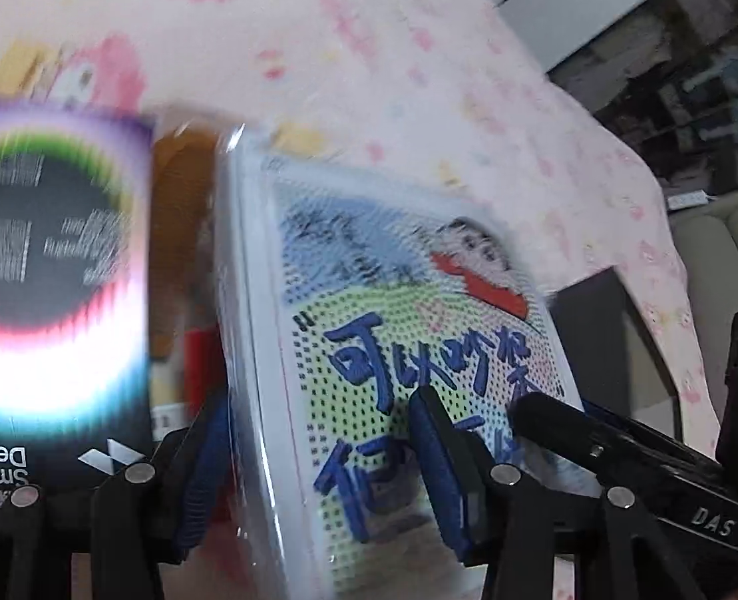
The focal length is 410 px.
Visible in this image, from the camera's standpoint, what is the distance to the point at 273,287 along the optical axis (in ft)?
0.347

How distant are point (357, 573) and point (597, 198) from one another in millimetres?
883

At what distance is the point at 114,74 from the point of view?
0.166 metres

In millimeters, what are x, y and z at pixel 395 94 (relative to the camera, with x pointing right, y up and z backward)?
(29, 191, -352)

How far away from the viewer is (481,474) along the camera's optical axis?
77mm

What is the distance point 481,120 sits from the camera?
0.472 metres

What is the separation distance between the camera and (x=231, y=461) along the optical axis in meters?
0.094

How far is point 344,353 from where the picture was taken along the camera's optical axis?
0.111 metres

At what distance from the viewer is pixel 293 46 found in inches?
10.26

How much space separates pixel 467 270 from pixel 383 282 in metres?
0.045

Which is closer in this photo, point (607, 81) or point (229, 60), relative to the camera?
point (229, 60)

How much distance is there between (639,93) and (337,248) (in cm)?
213.1

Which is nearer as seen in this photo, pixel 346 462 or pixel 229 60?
pixel 346 462

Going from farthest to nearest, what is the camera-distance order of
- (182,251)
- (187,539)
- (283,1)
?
(283,1), (182,251), (187,539)

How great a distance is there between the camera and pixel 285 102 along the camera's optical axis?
24.5cm

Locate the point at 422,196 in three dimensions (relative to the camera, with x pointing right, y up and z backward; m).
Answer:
(0.022, 0.041, -0.161)

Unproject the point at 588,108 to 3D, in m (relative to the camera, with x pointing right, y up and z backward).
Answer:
(1.101, 0.911, -1.645)

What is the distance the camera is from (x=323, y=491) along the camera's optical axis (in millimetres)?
93

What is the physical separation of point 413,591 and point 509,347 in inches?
3.77

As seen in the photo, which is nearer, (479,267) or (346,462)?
(346,462)

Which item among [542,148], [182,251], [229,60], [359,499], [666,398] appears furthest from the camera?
[542,148]

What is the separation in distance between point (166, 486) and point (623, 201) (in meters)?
1.134

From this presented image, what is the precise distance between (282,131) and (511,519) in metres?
0.240
